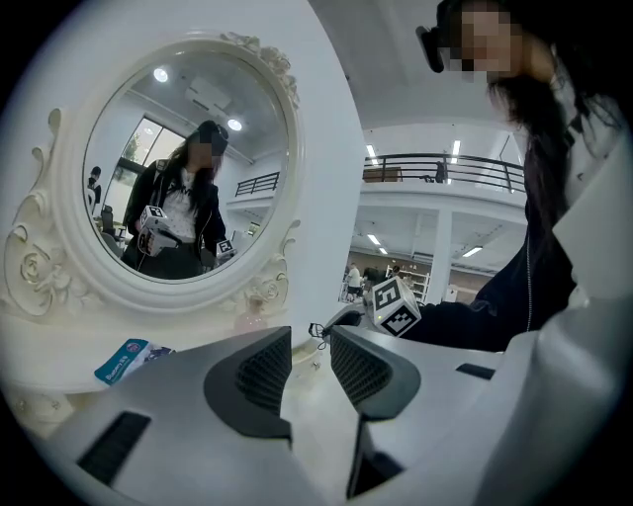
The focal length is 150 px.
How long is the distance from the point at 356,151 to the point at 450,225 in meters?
2.15

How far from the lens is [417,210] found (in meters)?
2.30

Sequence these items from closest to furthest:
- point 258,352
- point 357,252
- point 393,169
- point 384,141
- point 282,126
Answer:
point 258,352 < point 282,126 < point 393,169 < point 384,141 < point 357,252

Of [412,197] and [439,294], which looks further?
[412,197]

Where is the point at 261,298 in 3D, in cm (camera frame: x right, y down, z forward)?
(-11.4, 10.1, 30.3)

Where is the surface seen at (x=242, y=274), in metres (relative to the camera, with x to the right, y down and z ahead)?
(-0.168, 0.052, 0.327)

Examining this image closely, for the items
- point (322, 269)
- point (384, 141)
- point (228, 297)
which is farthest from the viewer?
point (384, 141)

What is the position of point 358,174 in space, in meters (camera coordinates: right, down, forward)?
(0.295, -0.525, 0.917)

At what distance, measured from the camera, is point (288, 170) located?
407mm

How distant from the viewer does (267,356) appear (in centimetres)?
7.7

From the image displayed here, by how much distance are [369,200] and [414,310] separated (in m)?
2.91

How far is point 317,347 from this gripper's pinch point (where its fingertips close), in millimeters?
322

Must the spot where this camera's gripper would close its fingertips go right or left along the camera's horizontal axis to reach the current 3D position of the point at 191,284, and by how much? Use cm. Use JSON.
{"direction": "left", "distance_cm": 25.5}

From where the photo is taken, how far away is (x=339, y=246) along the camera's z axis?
803 mm

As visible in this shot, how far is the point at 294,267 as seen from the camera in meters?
0.48

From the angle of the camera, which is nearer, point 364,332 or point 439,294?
point 364,332

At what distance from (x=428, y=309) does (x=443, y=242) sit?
2.45 m

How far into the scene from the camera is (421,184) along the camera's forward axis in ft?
7.13

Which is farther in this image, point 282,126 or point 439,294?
point 439,294

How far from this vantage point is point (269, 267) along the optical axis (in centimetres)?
39.7

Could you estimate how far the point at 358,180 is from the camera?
0.93m

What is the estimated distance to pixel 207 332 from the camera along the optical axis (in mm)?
256

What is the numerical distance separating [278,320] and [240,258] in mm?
241

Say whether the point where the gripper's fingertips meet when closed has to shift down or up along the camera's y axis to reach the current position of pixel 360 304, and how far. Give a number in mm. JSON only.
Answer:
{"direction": "down", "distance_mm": 65}

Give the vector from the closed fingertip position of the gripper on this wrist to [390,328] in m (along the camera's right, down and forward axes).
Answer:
(0.122, 0.079, 0.114)

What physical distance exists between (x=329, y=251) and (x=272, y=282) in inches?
14.33

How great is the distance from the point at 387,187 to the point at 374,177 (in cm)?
52.3
